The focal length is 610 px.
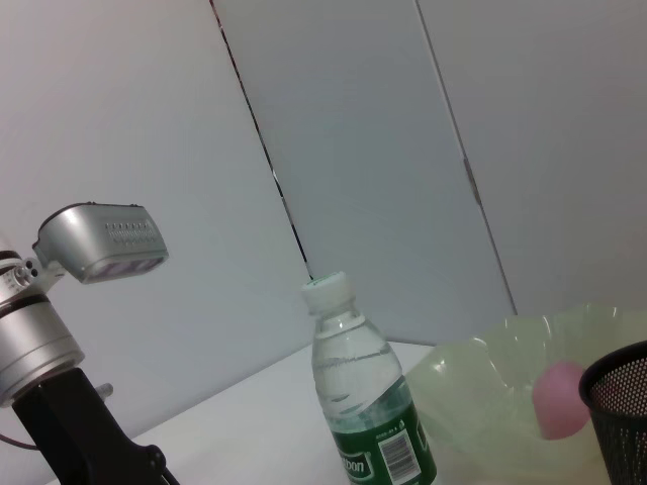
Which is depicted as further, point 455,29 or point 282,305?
point 282,305

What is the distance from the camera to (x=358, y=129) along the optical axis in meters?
0.719

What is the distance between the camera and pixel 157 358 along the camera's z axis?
843 mm

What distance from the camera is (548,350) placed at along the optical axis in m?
0.541

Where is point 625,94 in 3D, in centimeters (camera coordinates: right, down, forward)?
(21.0, -10.7, 44.1)

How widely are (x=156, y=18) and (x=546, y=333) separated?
0.663 metres

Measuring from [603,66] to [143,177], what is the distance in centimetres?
60.2

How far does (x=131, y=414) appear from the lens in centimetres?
82.5

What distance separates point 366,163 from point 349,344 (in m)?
0.369

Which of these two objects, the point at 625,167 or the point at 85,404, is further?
the point at 625,167

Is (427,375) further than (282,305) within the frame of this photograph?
No

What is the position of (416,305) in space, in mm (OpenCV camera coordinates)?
(105, 77, 754)

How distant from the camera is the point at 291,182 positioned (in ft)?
2.964

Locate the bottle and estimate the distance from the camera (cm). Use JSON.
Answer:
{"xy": [369, 404], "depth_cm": 39.4}

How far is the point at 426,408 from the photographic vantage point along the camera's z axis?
1.609ft

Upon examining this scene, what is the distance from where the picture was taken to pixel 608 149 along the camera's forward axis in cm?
46.8

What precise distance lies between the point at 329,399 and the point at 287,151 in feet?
1.743

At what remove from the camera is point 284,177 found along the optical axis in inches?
36.01

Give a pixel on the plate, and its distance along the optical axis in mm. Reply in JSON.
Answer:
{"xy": [484, 383], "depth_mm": 534}
